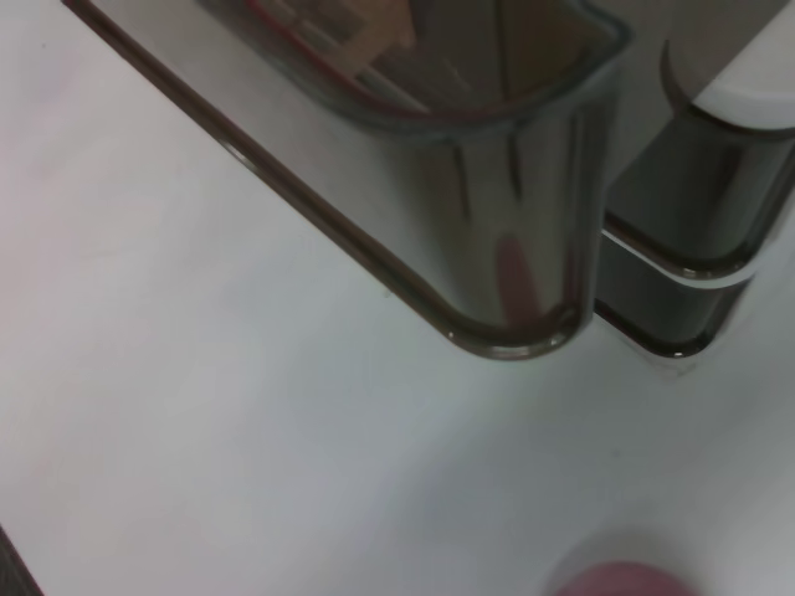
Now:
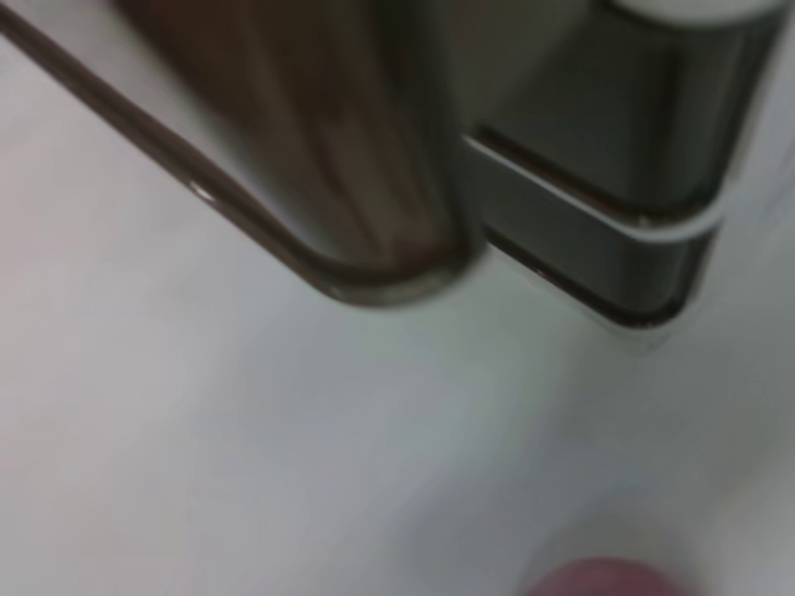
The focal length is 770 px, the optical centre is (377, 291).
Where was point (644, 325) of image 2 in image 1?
[675, 355]
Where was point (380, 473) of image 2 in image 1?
[427, 469]
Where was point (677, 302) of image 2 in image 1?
[708, 337]
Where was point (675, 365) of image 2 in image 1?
[699, 392]
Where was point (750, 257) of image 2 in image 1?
[774, 300]
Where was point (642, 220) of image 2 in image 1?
[687, 270]
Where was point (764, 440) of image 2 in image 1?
[774, 464]
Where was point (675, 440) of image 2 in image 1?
[694, 458]
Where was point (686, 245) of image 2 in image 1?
[722, 292]
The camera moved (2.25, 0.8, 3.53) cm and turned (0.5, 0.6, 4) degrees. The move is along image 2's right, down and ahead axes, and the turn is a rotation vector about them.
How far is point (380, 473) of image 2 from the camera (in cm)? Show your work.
Match in image 1: (427, 469)
Lens distortion: small
With the camera's turn undone = (427, 469) rotated by (-0.5, -0.6, -4) degrees = (432, 472)
Shift in x = 432 - 380 = 52 px
Pixels from centre = 432 - 377 = 55 px
Depth = (focal length * move right - pixels from centre * move ahead) / shift = (770 * 2.25 - 55 * 3.53) / 52 = (1732.5 - 194.15) / 52 = 1538.35 / 52 = 29.6 cm
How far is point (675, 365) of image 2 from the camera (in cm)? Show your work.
Match in image 1: (699, 392)
Lens distortion: small
With the camera's turn undone = (699, 392) rotated by (-0.5, -0.6, -4) degrees = (696, 376)
Shift in x = 696 - 675 = 21 px
Pixels from centre = 696 - 377 = 319 px
Depth = (focal length * move right - pixels from centre * move ahead) / shift = (770 * 2.25 - 319 * 3.53) / 21 = (1732.5 - 1126.07) / 21 = 606.43 / 21 = 28.9 cm
